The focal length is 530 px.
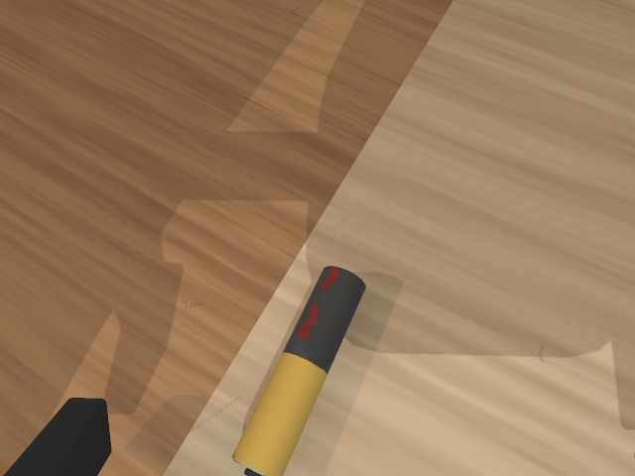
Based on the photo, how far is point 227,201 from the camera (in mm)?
135

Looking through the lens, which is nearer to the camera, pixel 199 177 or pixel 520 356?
pixel 520 356

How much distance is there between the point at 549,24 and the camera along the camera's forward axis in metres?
0.160

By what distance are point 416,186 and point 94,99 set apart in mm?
94

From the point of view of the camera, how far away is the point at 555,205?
0.132 meters

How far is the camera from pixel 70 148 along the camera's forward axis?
5.63 inches

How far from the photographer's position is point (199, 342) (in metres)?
0.119

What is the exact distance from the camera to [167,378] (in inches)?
4.55

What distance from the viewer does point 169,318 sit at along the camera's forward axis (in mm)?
121

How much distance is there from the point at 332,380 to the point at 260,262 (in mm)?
33

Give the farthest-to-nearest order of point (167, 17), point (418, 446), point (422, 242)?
point (167, 17), point (422, 242), point (418, 446)

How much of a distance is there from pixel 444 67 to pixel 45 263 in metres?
0.119

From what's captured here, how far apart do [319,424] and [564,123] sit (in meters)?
0.102

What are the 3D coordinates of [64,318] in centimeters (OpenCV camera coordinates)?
(-5.8, 1.9, 12.2)

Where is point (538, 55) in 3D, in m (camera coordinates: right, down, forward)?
(0.064, -0.053, 0.154)

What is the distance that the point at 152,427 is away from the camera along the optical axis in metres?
0.111

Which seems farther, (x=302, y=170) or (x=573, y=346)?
(x=302, y=170)

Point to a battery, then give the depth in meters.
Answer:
(300, 374), 0.105 meters
